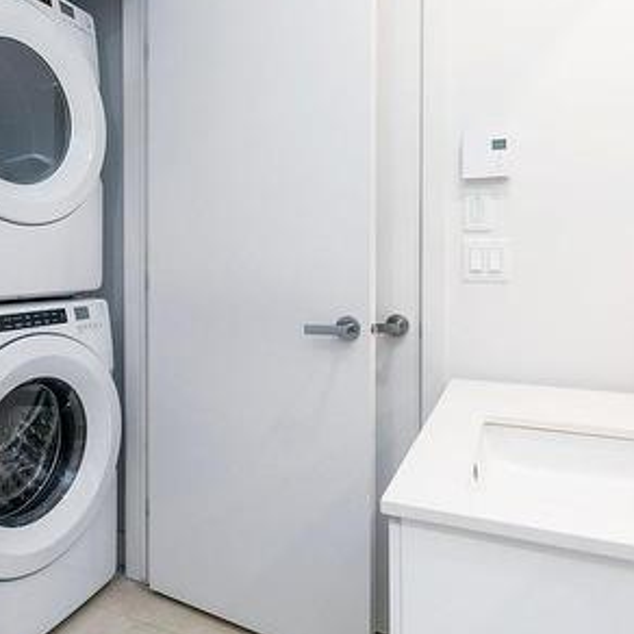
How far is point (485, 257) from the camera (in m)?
1.482
